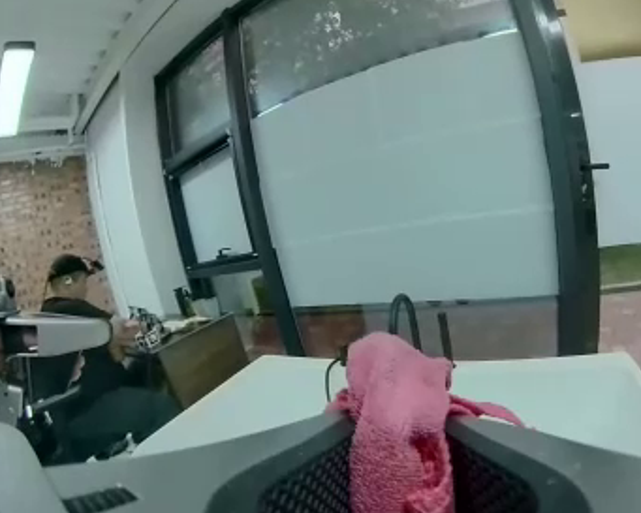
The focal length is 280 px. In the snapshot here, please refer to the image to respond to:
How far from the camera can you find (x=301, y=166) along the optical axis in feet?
4.746

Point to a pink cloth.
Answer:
[393, 508]

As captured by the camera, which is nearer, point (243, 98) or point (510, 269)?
point (510, 269)

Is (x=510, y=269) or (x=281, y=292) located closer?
(x=510, y=269)

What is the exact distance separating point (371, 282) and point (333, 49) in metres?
1.146

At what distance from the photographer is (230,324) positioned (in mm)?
1453

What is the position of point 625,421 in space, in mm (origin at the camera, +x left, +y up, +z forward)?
(-707, -416, 358)

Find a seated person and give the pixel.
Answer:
(68, 288)

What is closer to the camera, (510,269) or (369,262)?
(510,269)

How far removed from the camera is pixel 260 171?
160.5cm

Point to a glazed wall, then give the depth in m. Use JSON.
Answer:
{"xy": [433, 168], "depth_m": 1.083}

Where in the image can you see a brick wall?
(4, 217)

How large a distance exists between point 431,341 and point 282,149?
4.057 feet

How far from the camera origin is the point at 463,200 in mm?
1039

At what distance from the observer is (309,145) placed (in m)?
1.399

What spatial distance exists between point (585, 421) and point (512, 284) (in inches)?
24.81

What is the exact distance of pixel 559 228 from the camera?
824 millimetres

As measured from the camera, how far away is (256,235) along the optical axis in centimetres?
161.5

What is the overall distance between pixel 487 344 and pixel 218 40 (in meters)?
2.301

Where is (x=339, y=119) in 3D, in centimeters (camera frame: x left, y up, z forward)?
(-6.2, 63.9, 127.9)

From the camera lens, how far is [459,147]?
3.293 ft
